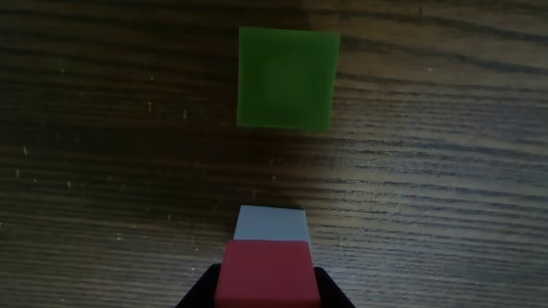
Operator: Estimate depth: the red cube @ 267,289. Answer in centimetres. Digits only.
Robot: 7.7
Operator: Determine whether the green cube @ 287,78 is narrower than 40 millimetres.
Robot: Yep.
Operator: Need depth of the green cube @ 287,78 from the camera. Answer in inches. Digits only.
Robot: 3.2
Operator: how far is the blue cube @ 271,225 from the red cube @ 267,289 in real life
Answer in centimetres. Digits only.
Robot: 3.4
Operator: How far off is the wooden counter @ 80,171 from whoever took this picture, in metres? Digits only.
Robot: 0.120
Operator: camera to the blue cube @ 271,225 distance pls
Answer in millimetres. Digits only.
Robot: 109
